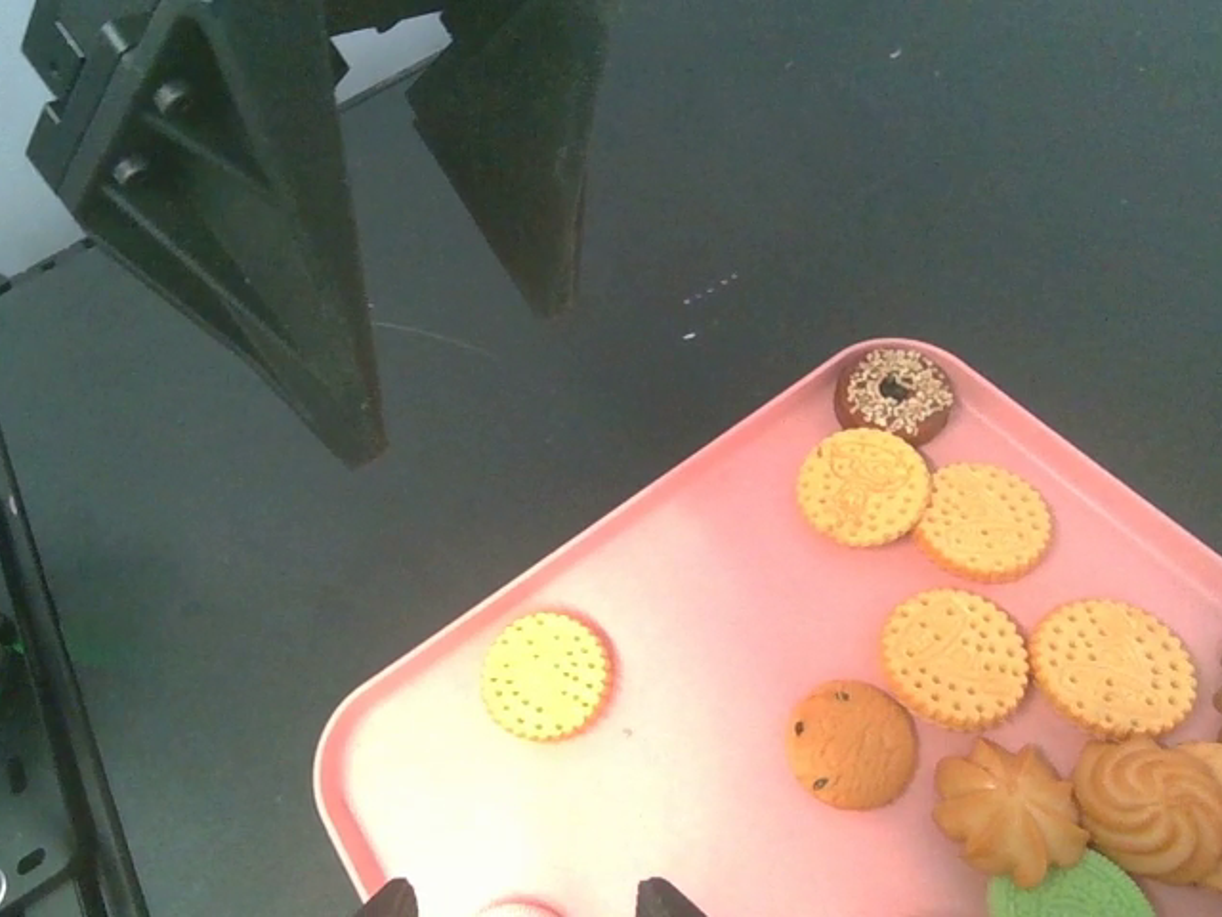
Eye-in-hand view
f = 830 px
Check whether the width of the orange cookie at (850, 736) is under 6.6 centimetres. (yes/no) Yes.
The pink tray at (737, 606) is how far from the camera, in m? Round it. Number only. 0.31
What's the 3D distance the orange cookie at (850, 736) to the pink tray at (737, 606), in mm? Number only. 59
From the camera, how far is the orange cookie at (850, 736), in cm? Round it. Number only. 28
